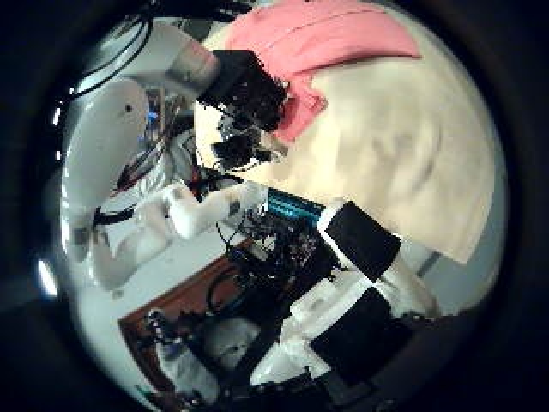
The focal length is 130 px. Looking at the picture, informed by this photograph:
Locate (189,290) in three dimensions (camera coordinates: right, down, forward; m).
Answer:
(-0.903, 0.998, 1.121)

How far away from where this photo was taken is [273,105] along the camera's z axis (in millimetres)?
207

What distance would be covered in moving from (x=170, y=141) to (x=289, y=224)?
4.704 ft

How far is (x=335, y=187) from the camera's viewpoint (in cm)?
29.5

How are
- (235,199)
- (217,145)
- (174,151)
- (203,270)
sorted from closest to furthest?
(217,145) < (235,199) < (174,151) < (203,270)

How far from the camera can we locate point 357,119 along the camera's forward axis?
20.8cm

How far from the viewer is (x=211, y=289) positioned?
1.775 feet

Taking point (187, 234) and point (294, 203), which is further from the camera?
point (294, 203)

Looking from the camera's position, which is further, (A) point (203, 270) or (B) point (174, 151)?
(A) point (203, 270)

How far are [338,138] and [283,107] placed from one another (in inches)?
6.41

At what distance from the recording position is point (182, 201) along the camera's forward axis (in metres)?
0.31

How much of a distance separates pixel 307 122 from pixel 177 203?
39.8cm

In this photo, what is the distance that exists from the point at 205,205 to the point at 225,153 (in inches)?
7.05

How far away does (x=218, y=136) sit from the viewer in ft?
1.63

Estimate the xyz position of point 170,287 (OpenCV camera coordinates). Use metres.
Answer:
(-1.123, 0.966, 1.053)

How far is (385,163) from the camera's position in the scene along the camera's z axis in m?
0.21

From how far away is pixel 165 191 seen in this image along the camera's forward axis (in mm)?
322

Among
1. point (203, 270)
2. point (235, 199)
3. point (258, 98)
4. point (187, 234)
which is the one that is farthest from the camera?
point (203, 270)

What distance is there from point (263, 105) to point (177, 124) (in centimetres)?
177.2

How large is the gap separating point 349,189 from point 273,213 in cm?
30.8

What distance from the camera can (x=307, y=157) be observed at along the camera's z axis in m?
0.31

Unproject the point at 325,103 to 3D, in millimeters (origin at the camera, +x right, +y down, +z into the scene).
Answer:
(126, -225, 235)

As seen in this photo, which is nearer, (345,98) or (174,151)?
(345,98)
